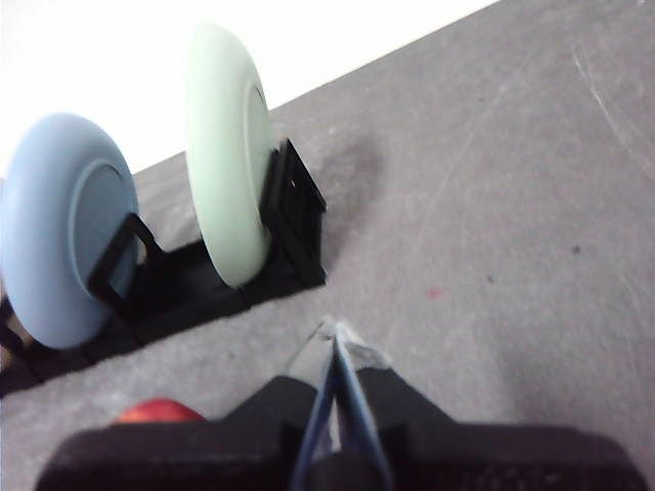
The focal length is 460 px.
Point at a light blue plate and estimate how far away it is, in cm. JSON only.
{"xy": [68, 228], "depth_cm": 34.5}
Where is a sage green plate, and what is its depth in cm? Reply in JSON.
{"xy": [230, 153], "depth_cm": 28.9}
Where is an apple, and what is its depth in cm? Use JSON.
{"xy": [159, 412], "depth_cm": 24.6}
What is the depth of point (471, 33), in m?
0.63
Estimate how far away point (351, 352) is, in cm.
10.9
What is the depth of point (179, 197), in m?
0.65
